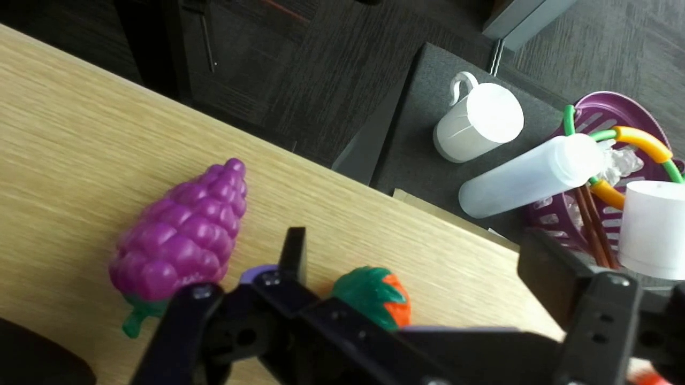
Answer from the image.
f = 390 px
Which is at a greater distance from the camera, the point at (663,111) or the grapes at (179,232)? The point at (663,111).
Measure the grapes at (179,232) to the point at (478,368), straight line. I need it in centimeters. 12.2 cm.
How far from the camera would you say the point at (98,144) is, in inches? 7.7 in.
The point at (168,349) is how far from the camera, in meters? 0.087 m.
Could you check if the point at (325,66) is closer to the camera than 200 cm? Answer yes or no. Yes.
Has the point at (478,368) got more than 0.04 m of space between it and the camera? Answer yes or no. Yes.
